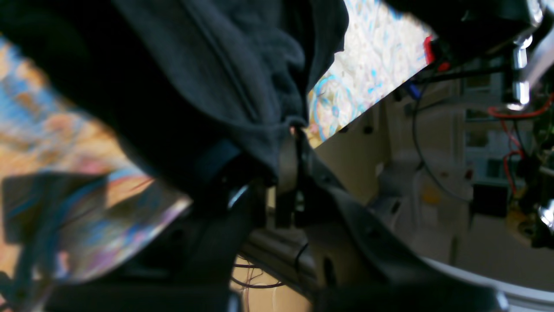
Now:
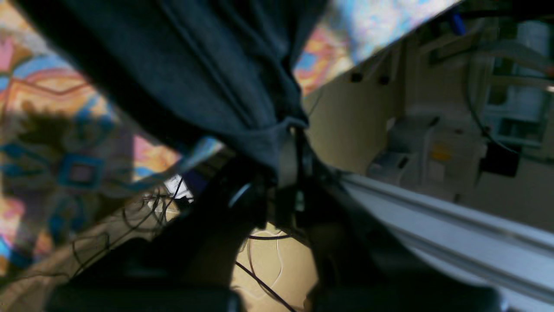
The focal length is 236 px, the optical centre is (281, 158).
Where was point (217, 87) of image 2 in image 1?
moved
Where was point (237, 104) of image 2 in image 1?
moved
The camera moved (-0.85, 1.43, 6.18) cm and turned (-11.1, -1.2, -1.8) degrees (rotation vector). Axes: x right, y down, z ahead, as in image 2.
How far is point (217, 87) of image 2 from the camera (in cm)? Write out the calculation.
In image 1: it moved, so can't triangulate
Depth by eye: about 10.3 cm
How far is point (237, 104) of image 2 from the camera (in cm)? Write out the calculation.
In image 1: it moved, so can't triangulate
Depth by eye: about 10.4 cm
